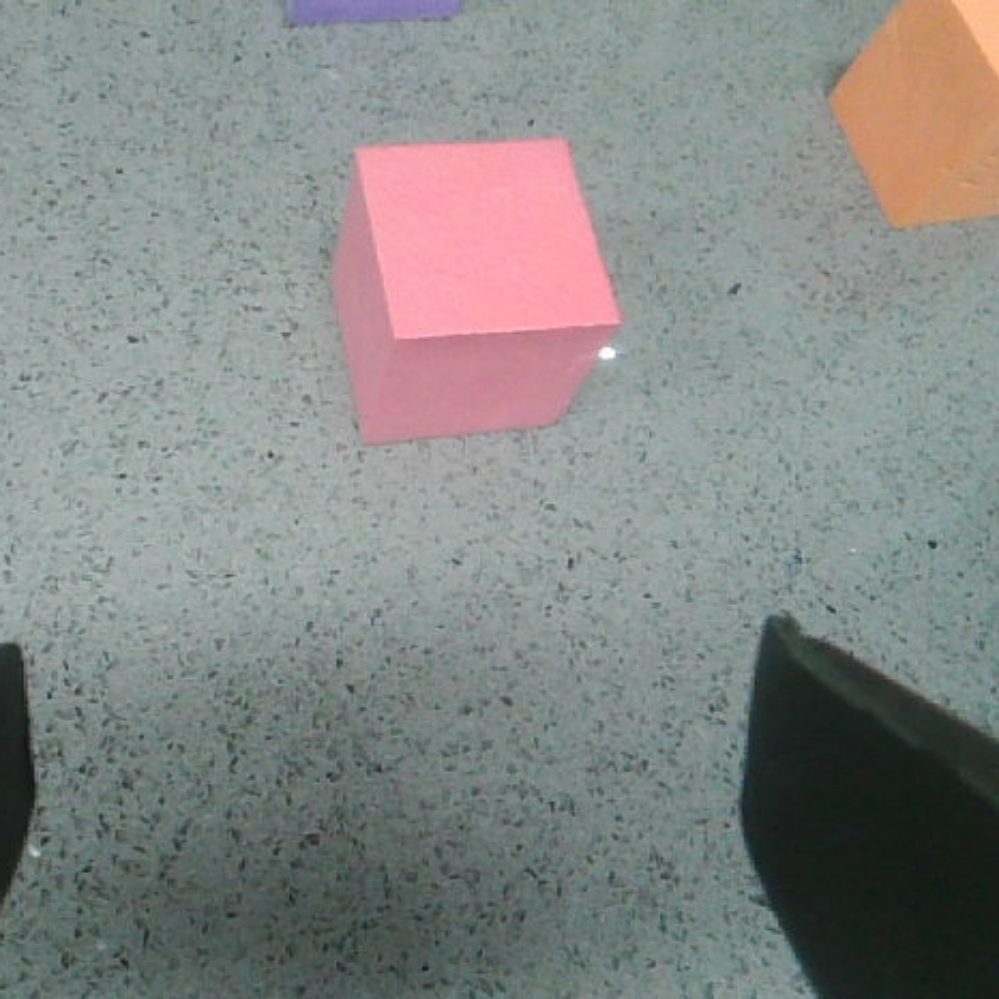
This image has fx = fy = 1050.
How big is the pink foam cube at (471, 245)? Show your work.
Physical size ≈ 7.9 cm
Opposite edges: (460, 143), (491, 429)
Apparent size = √((491 - 460)² + (429 - 143)²) = 288 px
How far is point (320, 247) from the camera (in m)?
0.330
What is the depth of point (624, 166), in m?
0.363
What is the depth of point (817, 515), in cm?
31.5
